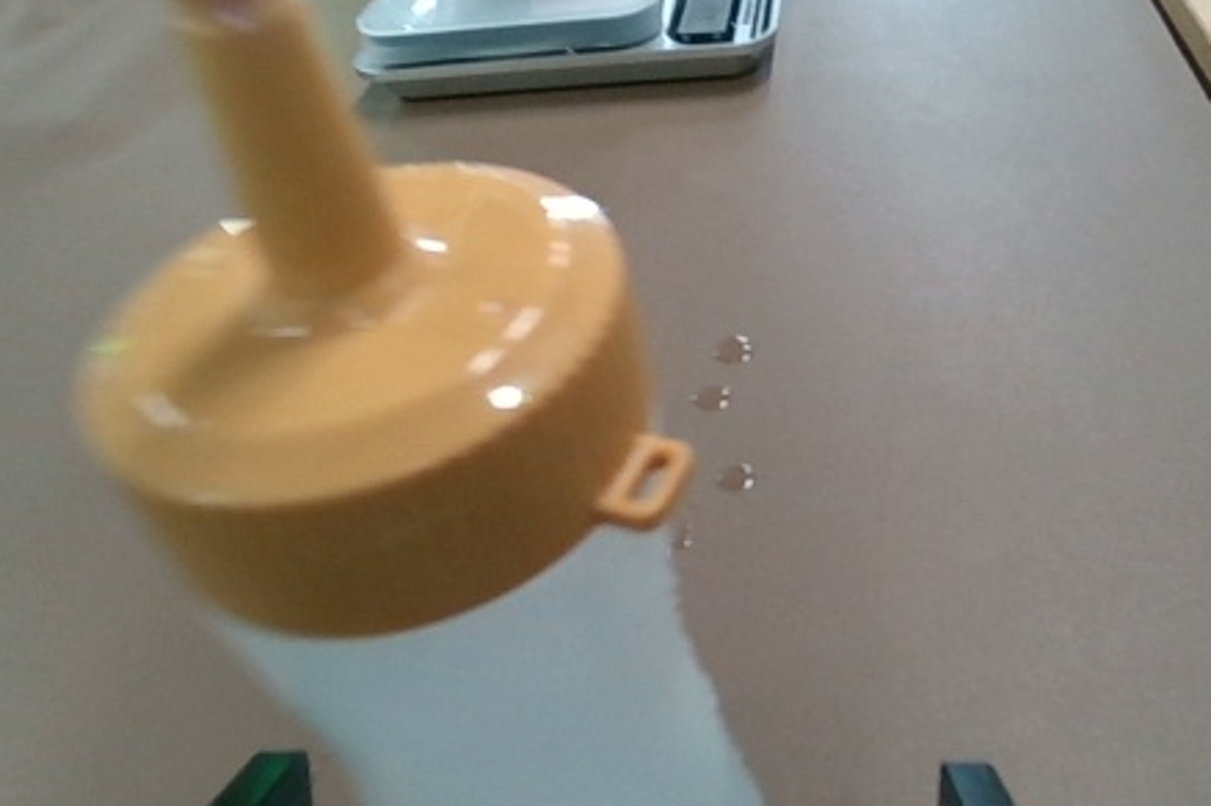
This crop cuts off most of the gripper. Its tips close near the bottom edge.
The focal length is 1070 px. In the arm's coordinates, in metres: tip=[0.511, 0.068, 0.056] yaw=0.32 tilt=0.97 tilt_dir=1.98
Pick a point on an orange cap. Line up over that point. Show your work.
Orange cap: at (371, 404)
Where the gripper would land: (634, 782)
Error right in the image ≈ -0.004 m
Error up in the image ≈ -0.019 m (as if seen from straight overhead; perspective puts the point's pixel above the landing spot)
Image right, in the arm's axes = (cos(yaw), sin(yaw)) = (cos(0.32), sin(0.32)) = (0.949, 0.315)
Image up, in the arm's axes = (-sin(yaw), cos(yaw)) = (-0.315, 0.949)
Move = error right * image right + error up * image up = -0.004 * (0.949, 0.315) + (-0.019) * (-0.315, 0.949) = (0.002, -0.019) m
Target = tip + move = (0.511, 0.068) + (0.002, -0.019) = (0.513, 0.049) m
Length of the move = sqrt(0.002^2 + (-0.019)^2) = 0.019 m
Lined up to begin with (within 0.02 m)? 0.019 < 0.02, so yes
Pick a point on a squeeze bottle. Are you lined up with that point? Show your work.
Squeeze bottle: at (481, 641)
Where the gripper would land: (634, 782)
Error right in the image ≈ -0.002 m
Error up in the image ≈ -0.024 m (as if seen from straight overhead; perspective puts the point's pixel above the landing spot)
Image right, in the arm's axes = (cos(yaw), sin(yaw)) = (cos(0.32), sin(0.32)) = (0.949, 0.315)
Image up, in the arm's axes = (-sin(yaw), cos(yaw)) = (-0.315, 0.949)
Move = error right * image right + error up * image up = -0.002 * (0.949, 0.315) + (-0.024) * (-0.315, 0.949) = (0.006, -0.023) m
Target = tip + move = (0.511, 0.068) + (0.006, -0.023) = (0.517, 0.045) m
Length of the move = sqrt(0.006^2 + (-0.023)^2) = 0.024 m
Lined up (within 0.02 m)? 0.024 >= 0.02, so no
